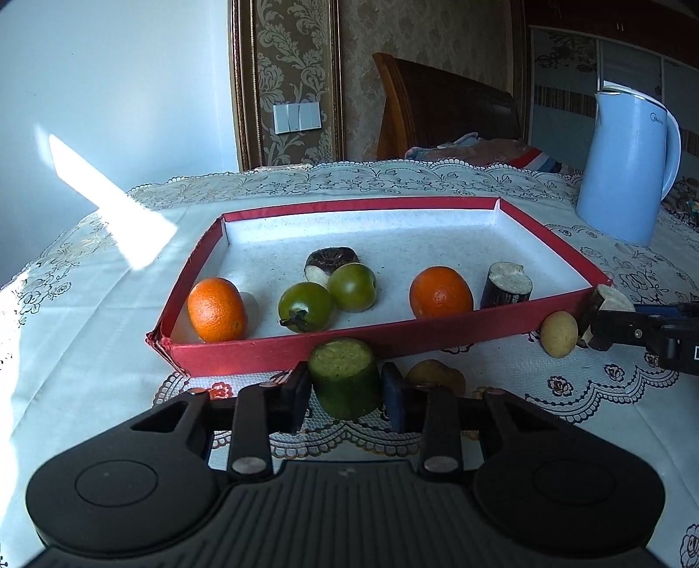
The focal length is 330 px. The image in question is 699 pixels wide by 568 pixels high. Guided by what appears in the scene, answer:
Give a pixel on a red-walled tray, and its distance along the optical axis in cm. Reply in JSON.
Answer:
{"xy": [279, 349], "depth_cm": 16.4}

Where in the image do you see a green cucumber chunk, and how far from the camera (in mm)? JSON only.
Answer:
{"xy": [345, 380], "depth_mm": 134}

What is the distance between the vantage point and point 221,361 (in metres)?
0.165

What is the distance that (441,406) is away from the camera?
0.086m

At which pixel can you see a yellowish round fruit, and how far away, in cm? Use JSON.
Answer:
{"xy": [559, 334], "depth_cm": 17.7}

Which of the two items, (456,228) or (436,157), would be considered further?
(436,157)

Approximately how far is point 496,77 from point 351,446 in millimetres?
2692

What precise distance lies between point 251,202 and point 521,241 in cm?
35.1

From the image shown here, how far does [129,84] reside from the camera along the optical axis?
55.6 cm

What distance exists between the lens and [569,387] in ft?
0.530

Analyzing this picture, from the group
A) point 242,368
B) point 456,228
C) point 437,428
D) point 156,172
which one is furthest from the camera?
point 156,172

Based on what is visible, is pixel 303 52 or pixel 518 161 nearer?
pixel 303 52

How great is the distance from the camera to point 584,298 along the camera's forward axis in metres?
0.187

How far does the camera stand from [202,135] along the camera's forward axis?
744 mm

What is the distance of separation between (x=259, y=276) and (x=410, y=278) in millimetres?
126

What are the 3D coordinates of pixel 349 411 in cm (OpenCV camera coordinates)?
(0.2, 5.7, 14.7)

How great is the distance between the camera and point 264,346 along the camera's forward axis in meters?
0.161

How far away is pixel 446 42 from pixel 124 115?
161.5 centimetres

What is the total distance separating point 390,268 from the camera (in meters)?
0.277

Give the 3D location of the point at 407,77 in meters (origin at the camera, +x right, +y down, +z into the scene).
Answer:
(0.258, -0.880, 1.121)
